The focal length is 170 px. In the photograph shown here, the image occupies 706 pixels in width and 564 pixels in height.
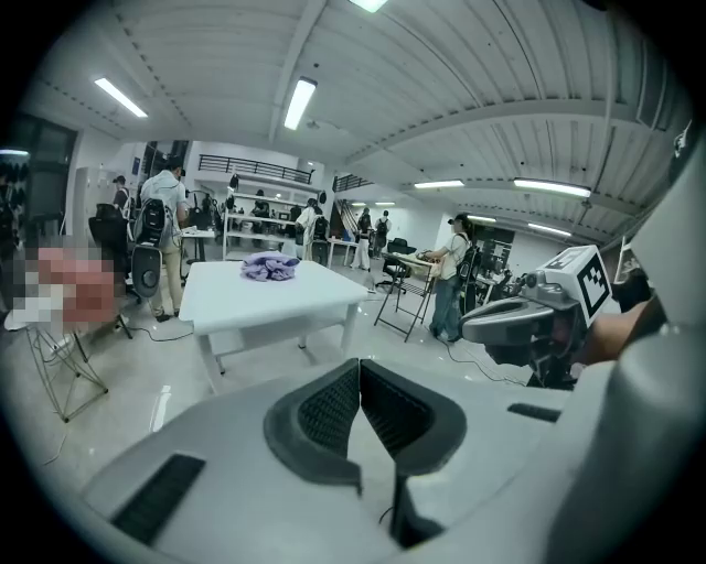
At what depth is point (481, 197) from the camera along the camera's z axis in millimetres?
3845

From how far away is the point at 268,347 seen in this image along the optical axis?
1269 millimetres

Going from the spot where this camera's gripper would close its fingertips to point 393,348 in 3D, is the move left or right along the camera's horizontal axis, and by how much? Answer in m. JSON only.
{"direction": "right", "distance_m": 0.371}

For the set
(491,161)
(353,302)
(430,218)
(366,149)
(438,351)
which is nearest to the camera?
(353,302)

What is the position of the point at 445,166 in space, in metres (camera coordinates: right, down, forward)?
(1.892, -2.435, 2.951)

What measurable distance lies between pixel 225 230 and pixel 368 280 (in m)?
3.23

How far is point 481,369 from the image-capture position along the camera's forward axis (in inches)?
56.66

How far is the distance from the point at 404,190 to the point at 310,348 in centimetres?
520.5

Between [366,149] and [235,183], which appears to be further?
[366,149]

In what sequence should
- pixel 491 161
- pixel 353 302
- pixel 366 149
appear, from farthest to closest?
1. pixel 366 149
2. pixel 491 161
3. pixel 353 302

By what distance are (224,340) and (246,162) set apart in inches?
381.40

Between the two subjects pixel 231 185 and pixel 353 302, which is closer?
pixel 353 302

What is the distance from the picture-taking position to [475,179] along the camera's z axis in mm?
2972

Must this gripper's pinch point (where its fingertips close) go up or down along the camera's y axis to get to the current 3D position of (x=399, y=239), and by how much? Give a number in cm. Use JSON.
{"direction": "up", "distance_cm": 95.9}

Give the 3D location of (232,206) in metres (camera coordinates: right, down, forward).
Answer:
(-2.358, -1.381, 2.570)

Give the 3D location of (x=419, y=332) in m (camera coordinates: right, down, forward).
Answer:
(0.822, 0.696, 2.069)

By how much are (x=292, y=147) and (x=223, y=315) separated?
4.50 metres

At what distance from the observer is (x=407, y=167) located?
351.8 centimetres

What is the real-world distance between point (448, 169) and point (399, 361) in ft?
12.74

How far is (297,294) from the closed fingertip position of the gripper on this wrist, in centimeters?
59.3

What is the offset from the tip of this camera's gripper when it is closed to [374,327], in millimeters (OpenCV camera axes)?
(206, 546, 1903)

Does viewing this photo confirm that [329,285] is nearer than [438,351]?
Yes

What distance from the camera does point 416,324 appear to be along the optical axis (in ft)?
7.46

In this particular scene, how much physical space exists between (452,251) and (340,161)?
3.73 meters

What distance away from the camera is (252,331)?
0.65 meters

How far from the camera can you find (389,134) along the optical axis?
93.40 inches

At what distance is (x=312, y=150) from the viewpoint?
3429mm
